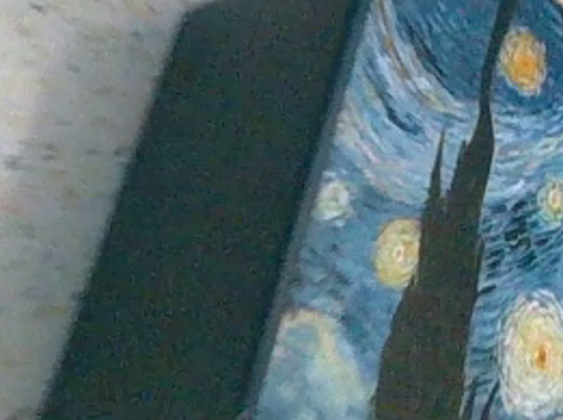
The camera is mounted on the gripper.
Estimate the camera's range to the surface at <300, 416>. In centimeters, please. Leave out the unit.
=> 13
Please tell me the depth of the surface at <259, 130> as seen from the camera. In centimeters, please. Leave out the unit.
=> 14
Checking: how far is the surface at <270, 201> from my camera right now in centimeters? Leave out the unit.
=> 13
